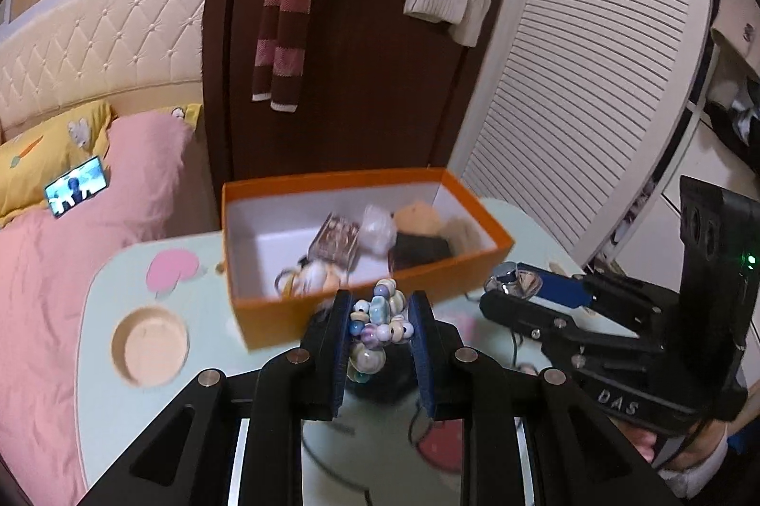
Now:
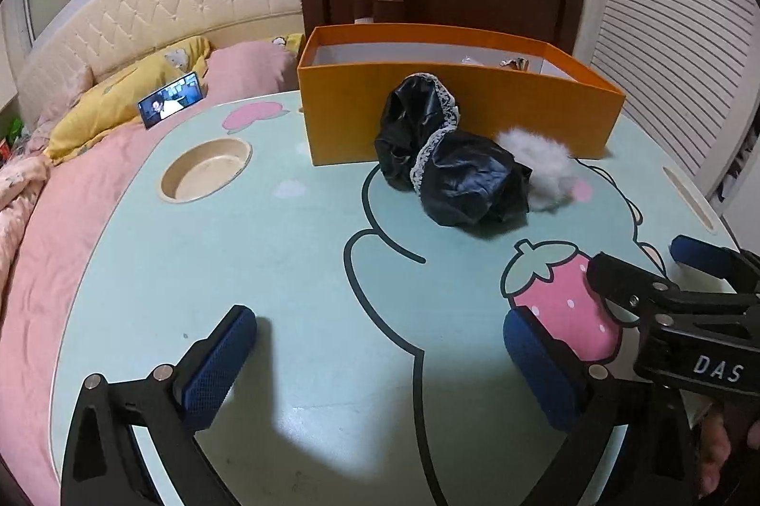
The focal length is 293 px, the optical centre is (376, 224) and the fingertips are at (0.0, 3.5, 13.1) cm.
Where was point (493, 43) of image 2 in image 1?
[393, 180]
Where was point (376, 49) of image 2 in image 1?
[281, 207]
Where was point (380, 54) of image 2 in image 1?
[286, 209]
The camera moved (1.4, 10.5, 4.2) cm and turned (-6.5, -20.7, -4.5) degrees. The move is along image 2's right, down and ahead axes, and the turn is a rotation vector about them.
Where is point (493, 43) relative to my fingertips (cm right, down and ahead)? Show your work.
Same point in image 1: (393, 180)
Lens distortion: too large to triangulate
Depth by eye ≈ 23.4 cm
Right of the camera ≈ 11.6 cm
Down from the camera ≈ -18.0 cm
From the fingertips = (right, down, depth) - fingertips = (11.6, -18.0, 23.4) - (0.0, 3.5, 13.1) = (11.6, -21.5, 10.3) cm
Between the fingers? no
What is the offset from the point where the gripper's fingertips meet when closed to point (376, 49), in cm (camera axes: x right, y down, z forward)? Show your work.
Same point in image 1: (281, 207)
Lens distortion: too large to triangulate
Depth by eye ≈ 23.5 cm
Right of the camera ≈ -0.1 cm
Down from the camera ≈ -16.1 cm
From the fingertips = (right, down, depth) - fingertips = (-0.1, -16.1, 23.5) - (0.0, 3.5, 13.1) = (-0.1, -19.6, 10.4) cm
Between the fingers? no
